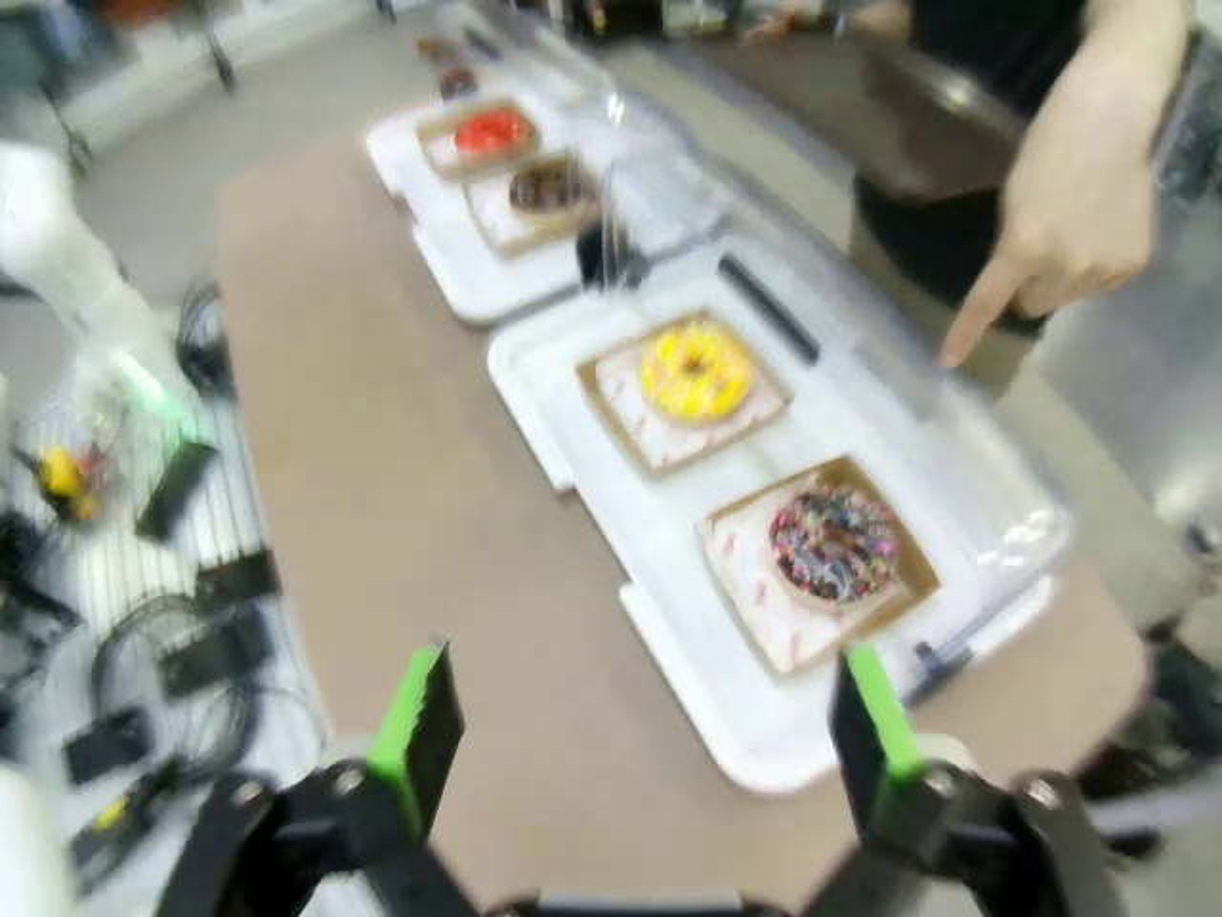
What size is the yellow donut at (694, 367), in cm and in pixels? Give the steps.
Actual size ≈ 9.5 cm
Edges: (648, 348), (745, 397)
Apparent size = √((745 − 648)² + (397 − 348)²) = 109 px
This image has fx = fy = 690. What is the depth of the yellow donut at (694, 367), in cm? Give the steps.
Depth = focal length × actual size / apparent size = 690 × 9.5 / 109 = 60.1 cm
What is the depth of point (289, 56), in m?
2.936
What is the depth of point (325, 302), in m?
0.703
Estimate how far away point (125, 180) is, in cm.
246.0
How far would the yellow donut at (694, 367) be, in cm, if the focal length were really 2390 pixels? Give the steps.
Depth = focal length × actual size / apparent size = 2390 × 9.5 / 109 = 208.3 cm
